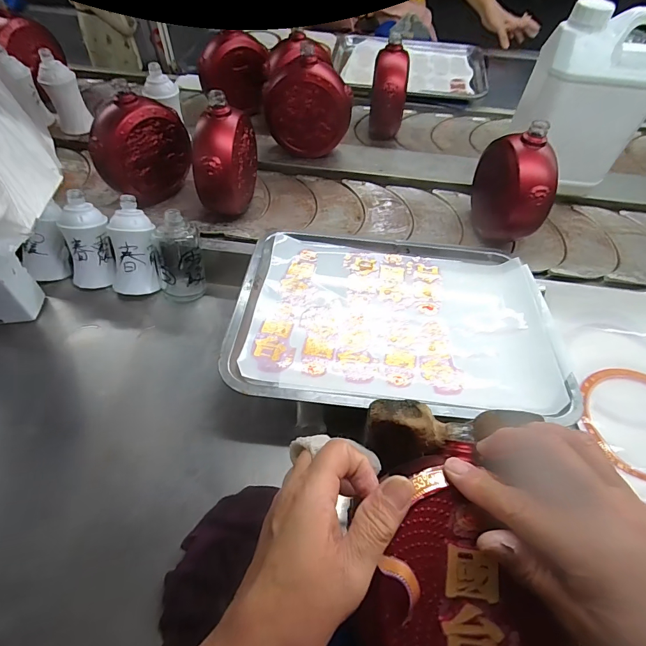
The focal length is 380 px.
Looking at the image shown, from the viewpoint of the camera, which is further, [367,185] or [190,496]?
[367,185]

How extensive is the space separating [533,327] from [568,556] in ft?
0.922

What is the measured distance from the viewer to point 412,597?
20.5 cm

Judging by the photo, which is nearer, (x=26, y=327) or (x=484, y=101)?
(x=26, y=327)

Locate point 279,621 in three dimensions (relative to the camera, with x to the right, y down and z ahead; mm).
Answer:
(-20, 139, 178)

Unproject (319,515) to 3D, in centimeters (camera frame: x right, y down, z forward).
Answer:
(-0.2, 10.4, 20.8)

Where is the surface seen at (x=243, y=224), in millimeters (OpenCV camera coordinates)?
(-119, -147, 573)

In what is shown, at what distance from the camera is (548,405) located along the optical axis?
0.365 meters

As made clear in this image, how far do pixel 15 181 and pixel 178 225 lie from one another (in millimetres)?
166

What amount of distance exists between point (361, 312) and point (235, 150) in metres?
0.271

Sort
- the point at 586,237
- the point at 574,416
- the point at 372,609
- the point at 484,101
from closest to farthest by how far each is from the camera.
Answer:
the point at 372,609
the point at 574,416
the point at 586,237
the point at 484,101

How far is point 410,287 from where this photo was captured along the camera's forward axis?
476 millimetres

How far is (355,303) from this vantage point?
45.6cm

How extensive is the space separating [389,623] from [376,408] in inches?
4.69

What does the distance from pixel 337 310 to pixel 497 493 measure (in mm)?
270

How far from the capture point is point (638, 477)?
0.368 metres

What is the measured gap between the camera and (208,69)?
71.5 cm

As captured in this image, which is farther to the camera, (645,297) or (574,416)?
(645,297)

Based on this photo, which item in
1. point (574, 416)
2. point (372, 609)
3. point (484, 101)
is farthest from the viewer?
point (484, 101)

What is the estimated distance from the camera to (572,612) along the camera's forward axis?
18.7 centimetres

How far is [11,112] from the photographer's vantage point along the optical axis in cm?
33.9

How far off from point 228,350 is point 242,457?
10.9cm

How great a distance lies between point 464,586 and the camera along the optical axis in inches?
8.52
